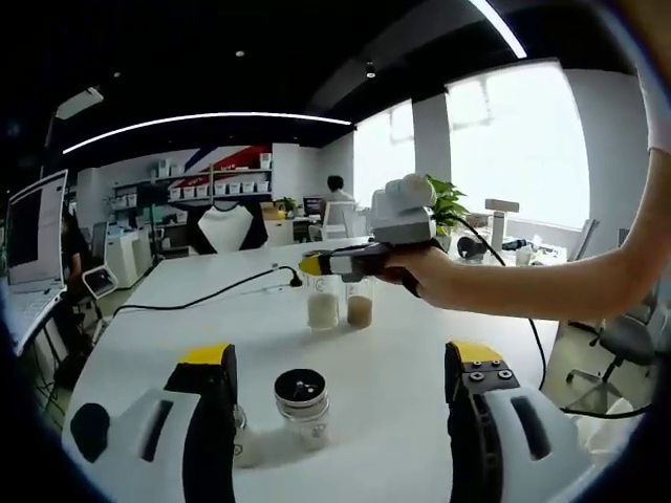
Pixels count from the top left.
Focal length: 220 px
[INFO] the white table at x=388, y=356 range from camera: 30.5 cm.
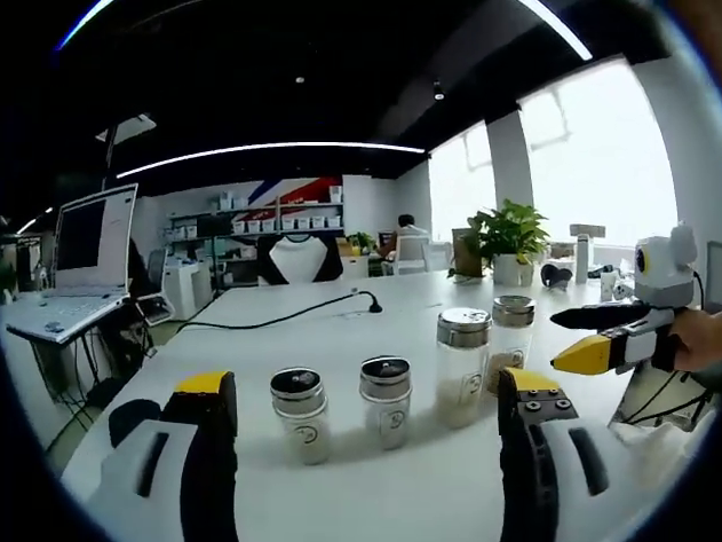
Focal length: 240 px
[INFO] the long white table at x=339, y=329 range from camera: 52.9 cm.
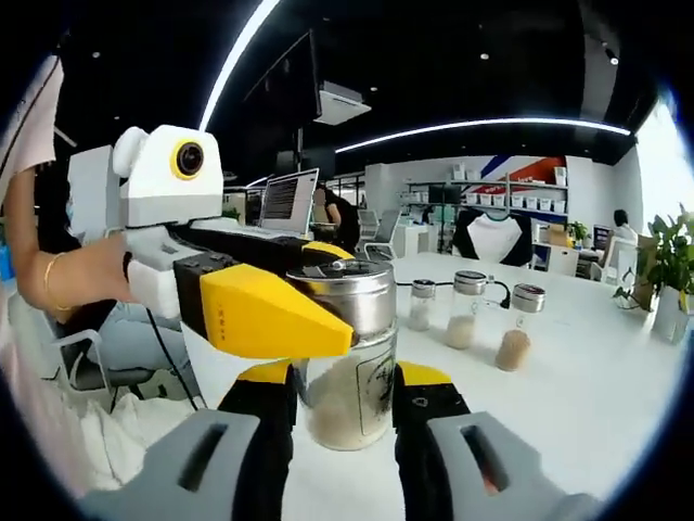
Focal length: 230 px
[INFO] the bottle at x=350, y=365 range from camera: 7.3 cm.
